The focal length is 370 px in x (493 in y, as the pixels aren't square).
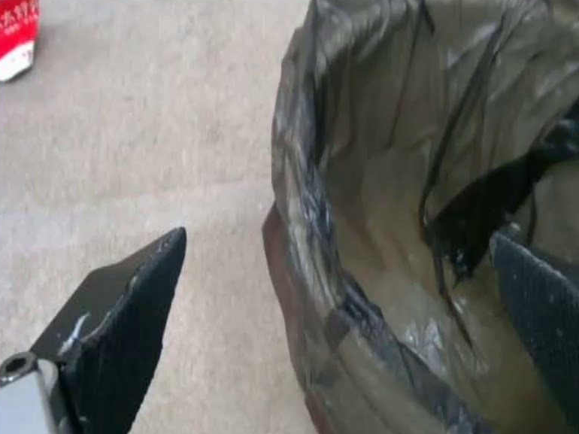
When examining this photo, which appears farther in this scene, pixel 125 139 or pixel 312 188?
pixel 125 139

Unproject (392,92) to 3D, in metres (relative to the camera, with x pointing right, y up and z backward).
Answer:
(0.077, 0.069, -0.275)

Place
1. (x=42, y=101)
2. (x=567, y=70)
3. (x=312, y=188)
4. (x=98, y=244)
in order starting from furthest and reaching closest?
(x=42, y=101), (x=98, y=244), (x=567, y=70), (x=312, y=188)

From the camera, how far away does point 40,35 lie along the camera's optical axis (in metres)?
0.604

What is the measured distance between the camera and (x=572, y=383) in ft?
0.280

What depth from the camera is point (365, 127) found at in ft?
0.938

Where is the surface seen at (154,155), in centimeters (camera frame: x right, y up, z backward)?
(-18.1, 6.1, -50.2)

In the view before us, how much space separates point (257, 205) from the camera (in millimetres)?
476

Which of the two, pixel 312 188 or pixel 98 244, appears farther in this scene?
pixel 98 244

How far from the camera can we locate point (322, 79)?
0.707 ft

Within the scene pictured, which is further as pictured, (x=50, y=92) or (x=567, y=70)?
(x=50, y=92)

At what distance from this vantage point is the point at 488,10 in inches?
9.33

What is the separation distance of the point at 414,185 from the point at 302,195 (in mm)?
195

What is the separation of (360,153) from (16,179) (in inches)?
17.06

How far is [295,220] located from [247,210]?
0.314 m

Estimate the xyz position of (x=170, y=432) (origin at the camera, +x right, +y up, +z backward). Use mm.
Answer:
(-111, -151, -339)

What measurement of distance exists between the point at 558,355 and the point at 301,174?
109 millimetres

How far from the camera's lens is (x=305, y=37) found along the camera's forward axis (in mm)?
216

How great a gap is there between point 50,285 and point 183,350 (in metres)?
0.161

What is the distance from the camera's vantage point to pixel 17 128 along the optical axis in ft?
1.666

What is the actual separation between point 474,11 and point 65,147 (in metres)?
0.491

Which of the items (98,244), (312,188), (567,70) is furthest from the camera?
(98,244)

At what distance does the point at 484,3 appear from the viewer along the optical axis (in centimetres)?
23.2
